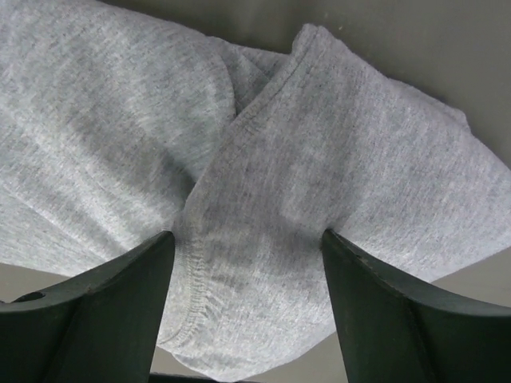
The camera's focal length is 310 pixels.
the grey cloth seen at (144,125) left-right relation to gripper ... left
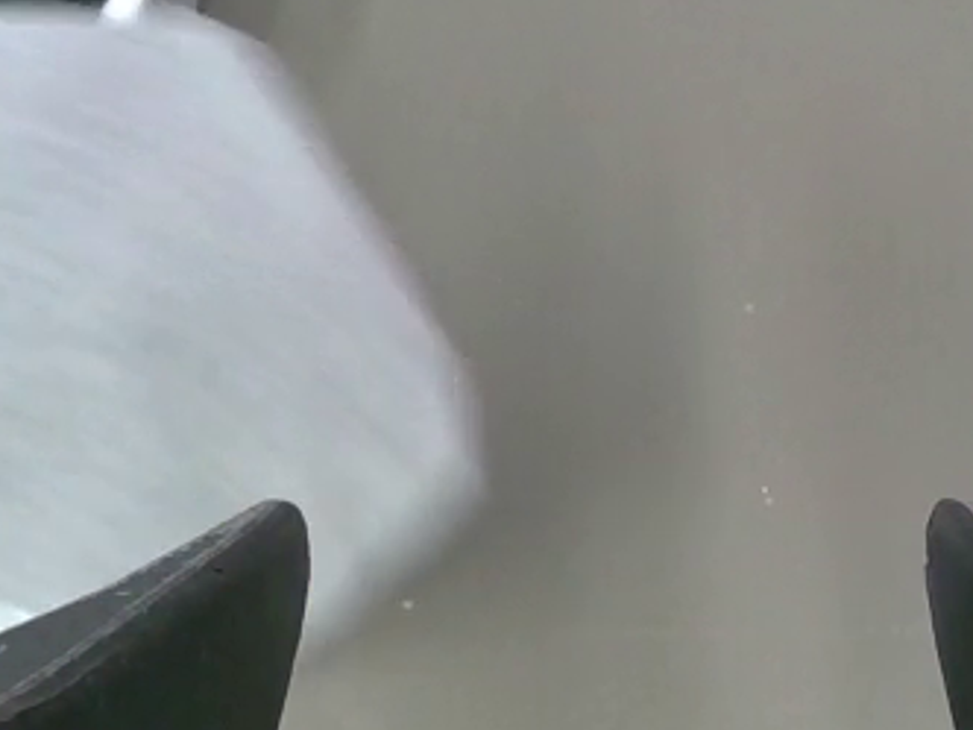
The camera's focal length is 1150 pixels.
the grey cloth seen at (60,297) left-right relation to gripper ... left
